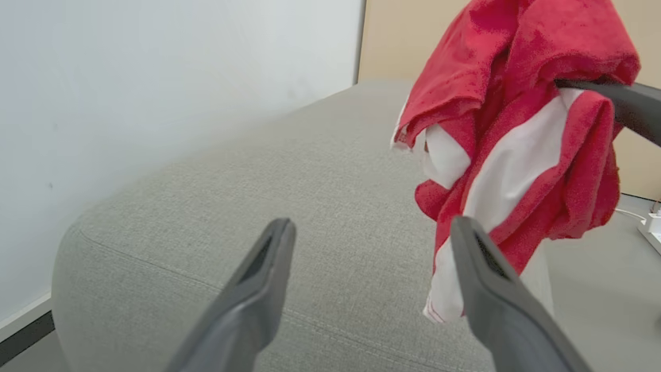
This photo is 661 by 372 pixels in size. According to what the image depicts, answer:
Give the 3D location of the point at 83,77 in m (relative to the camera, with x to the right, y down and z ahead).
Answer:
(-0.395, -0.174, 0.646)

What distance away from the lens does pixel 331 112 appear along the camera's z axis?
760 millimetres

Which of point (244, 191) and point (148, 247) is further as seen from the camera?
point (244, 191)

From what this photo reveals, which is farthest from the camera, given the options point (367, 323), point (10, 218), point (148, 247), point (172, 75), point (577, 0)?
point (172, 75)

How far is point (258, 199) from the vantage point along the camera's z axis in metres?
0.461

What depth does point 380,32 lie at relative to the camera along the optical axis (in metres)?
1.460

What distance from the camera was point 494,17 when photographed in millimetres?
199

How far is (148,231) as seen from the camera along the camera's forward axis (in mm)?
426

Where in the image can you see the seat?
[298, 212]

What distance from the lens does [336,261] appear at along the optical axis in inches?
15.08

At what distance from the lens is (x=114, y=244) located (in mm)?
422

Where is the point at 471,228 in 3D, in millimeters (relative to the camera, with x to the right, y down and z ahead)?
(36, 11, 97)

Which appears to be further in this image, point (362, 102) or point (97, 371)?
point (362, 102)

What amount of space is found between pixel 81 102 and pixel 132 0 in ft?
0.642

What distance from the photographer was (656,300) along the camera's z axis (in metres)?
0.837

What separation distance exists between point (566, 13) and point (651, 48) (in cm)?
136.6

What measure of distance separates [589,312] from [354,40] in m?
1.212

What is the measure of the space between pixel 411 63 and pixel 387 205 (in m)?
1.129
